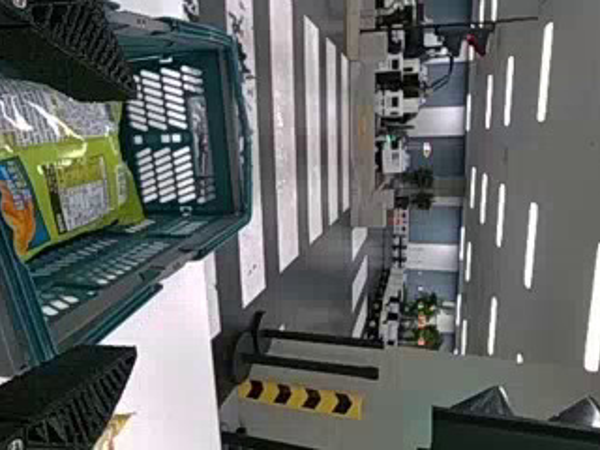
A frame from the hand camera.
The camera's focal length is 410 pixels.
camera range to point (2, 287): 0.19 m
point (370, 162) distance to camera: 7.38 m
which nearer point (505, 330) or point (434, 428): point (434, 428)
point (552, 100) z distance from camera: 5.26 m
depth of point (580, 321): 4.12 m
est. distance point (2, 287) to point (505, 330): 8.16 m
